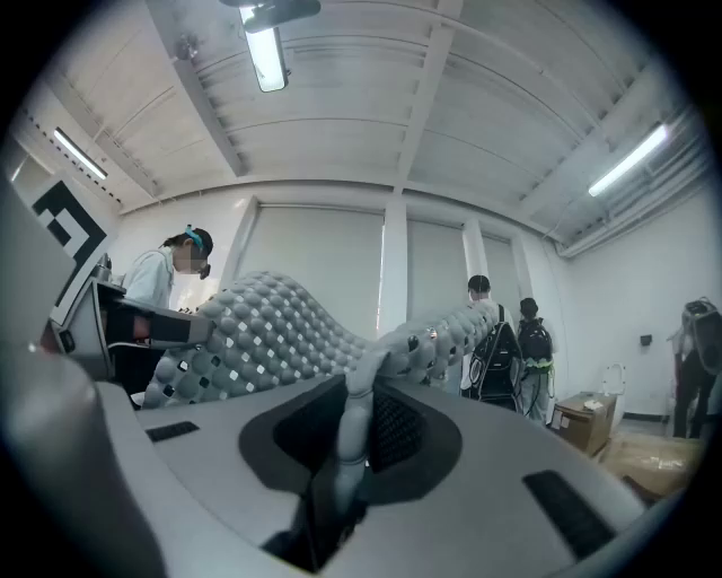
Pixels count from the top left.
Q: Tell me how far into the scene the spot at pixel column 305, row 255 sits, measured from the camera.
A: The camera is 1611 millimeters from the spot at pixel column 305, row 255.
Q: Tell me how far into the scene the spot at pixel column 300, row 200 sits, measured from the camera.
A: The camera is 1696 millimeters from the spot at pixel column 300, row 200.
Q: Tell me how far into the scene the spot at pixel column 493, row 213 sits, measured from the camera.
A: The camera is 1633 millimeters from the spot at pixel column 493, row 213.
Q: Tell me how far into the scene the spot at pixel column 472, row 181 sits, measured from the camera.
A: The camera is 1414 millimeters from the spot at pixel column 472, row 181.
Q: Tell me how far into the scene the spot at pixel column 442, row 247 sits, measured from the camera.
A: The camera is 1699 millimeters from the spot at pixel column 442, row 247.
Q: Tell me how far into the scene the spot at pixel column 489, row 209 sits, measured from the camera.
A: The camera is 1535 millimeters from the spot at pixel column 489, row 209.
